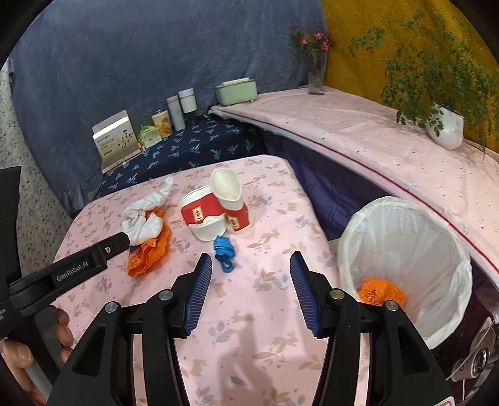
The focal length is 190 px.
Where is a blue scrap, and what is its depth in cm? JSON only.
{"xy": [224, 250], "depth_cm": 26.1}
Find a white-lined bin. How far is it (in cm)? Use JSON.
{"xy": [405, 250], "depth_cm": 30.5}
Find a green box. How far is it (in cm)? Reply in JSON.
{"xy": [236, 91], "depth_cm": 80.2}
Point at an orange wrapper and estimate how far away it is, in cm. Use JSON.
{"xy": [380, 294], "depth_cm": 33.2}
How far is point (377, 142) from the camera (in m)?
0.410
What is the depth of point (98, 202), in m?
0.481
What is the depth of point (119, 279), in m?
0.259
